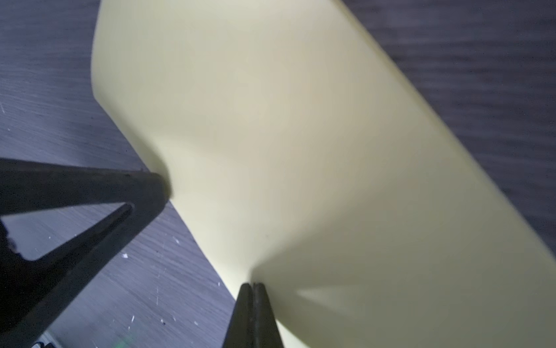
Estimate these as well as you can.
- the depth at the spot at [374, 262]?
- 0.072 meters.
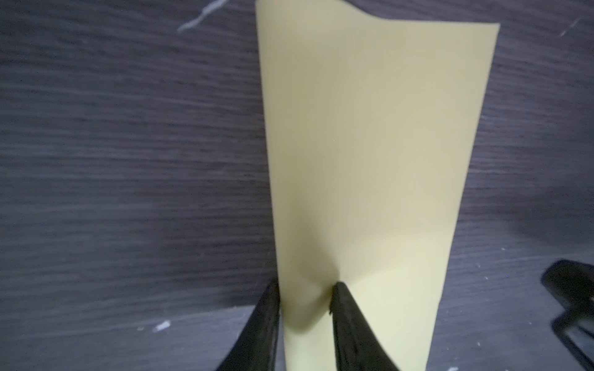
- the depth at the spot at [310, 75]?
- 0.070 meters.
